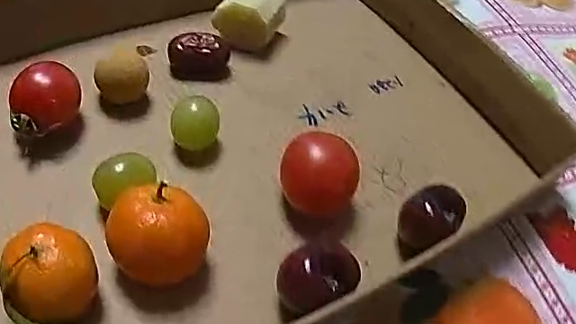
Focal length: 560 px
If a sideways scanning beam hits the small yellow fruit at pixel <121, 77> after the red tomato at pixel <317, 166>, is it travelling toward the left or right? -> Left.
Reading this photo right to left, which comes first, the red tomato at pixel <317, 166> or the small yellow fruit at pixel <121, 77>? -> The red tomato.
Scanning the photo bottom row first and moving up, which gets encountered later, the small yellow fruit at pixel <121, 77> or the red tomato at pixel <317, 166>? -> The small yellow fruit.
